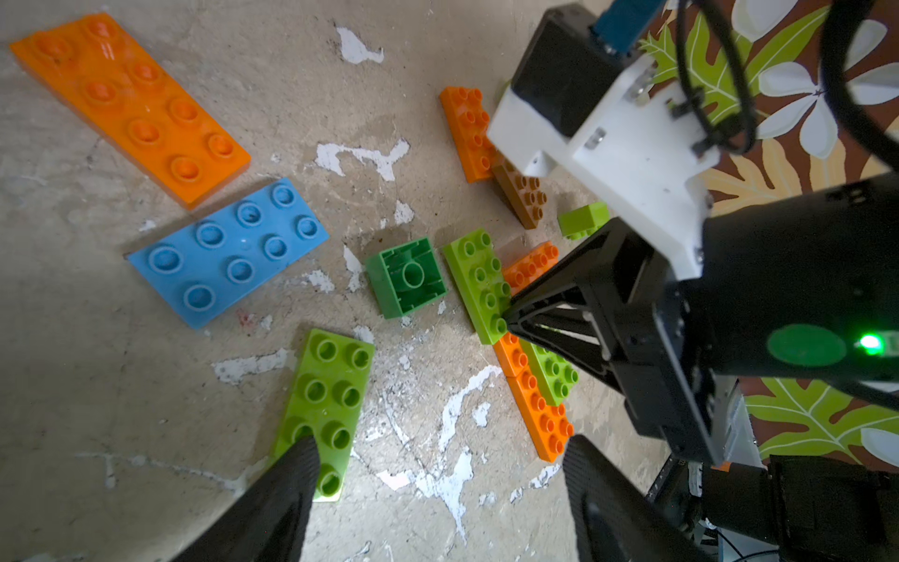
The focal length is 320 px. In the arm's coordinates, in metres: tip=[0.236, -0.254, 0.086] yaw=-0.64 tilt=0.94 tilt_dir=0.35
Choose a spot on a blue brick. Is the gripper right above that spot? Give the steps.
Blue brick: pixel (207, 264)
Spot straight below the gripper: (362, 426)
Error right in the picture ≈ -0.067 m
Error up in the picture ≈ 0.060 m
Picture right, in the arm's axes = (cos(yaw), sin(yaw)) = (cos(-0.64), sin(-0.64)) = (0.802, -0.597)
Picture up, in the arm's axes = (-sin(yaw), cos(yaw)) = (0.597, 0.802)
Move = error right * picture right + error up * picture up = -0.067 * (0.802, -0.597) + 0.060 * (0.597, 0.802) = (-0.018, 0.088) m
Goal = tip + move = (0.236, -0.254) + (-0.018, 0.088) = (0.218, -0.166) m
Length of the move = sqrt((-0.018)^2 + 0.088^2) = 0.090 m
Lined up (within 0.02 m)? 0.090 >= 0.02, so no
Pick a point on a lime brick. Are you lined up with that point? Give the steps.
Lime brick: pixel (329, 387)
Spot straight below the gripper: (362, 426)
Error right in the picture ≈ -0.016 m
Error up in the picture ≈ 0.017 m
Picture right, in the arm's axes = (cos(yaw), sin(yaw)) = (cos(-0.64), sin(-0.64)) = (0.802, -0.597)
Picture up, in the arm's axes = (-sin(yaw), cos(yaw)) = (0.597, 0.802)
Move = error right * picture right + error up * picture up = -0.016 * (0.802, -0.597) + 0.017 * (0.597, 0.802) = (-0.003, 0.023) m
Goal = tip + move = (0.236, -0.254) + (-0.003, 0.023) = (0.233, -0.231) m
Length of the move = sqrt((-0.003)^2 + 0.023^2) = 0.023 m
Lined up (within 0.02 m)? 0.023 >= 0.02, so no
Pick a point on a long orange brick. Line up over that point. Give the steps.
Long orange brick: pixel (85, 59)
Spot straight below the gripper: (362, 426)
Error right in the picture ≈ -0.111 m
Error up in the picture ≈ 0.121 m
Picture right, in the arm's axes = (cos(yaw), sin(yaw)) = (cos(-0.64), sin(-0.64)) = (0.802, -0.597)
Picture up, in the arm's axes = (-sin(yaw), cos(yaw)) = (0.597, 0.802)
Move = error right * picture right + error up * picture up = -0.111 * (0.802, -0.597) + 0.121 * (0.597, 0.802) = (-0.017, 0.163) m
Goal = tip + move = (0.236, -0.254) + (-0.017, 0.163) = (0.219, -0.091) m
Length of the move = sqrt((-0.017)^2 + 0.163^2) = 0.164 m
Lined up to begin with (within 0.02 m)? 0.164 >= 0.02, so no
